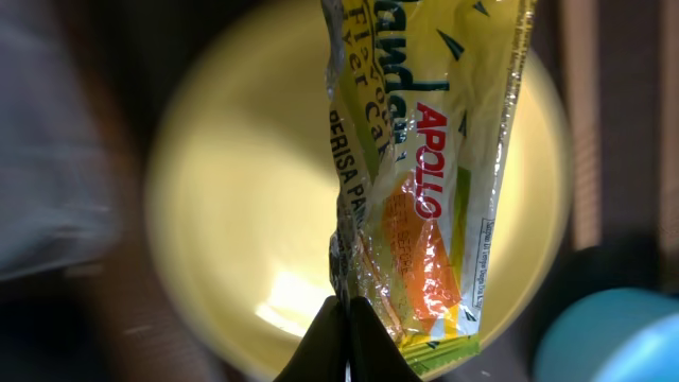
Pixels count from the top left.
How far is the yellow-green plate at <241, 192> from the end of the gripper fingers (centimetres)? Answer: 9.6 centimetres.
